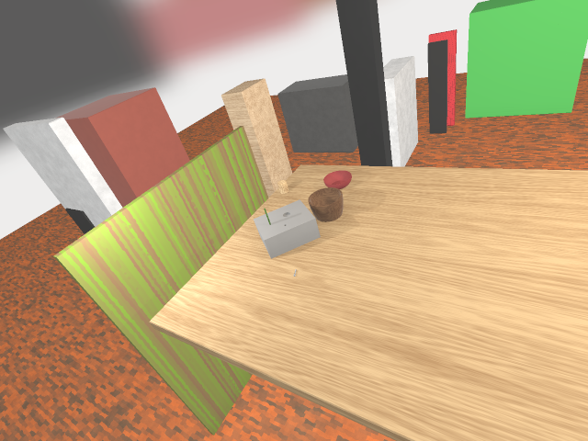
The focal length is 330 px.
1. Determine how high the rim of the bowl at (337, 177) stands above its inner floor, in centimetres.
3.0
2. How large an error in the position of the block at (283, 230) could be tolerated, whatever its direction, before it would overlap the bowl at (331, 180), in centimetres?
14.3
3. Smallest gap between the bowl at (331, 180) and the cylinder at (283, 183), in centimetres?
13.7
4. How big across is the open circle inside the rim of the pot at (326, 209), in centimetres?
9.3
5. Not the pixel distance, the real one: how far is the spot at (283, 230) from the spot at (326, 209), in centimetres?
14.5
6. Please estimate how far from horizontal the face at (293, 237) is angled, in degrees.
90
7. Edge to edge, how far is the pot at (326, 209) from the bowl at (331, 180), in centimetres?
6.3
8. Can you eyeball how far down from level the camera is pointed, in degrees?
34
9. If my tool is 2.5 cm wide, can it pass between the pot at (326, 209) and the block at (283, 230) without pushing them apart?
No
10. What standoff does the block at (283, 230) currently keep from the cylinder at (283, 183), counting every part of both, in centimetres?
18.8
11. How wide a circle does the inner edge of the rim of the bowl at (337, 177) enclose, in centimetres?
9.2
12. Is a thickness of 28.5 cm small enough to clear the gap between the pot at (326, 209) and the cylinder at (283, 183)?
No
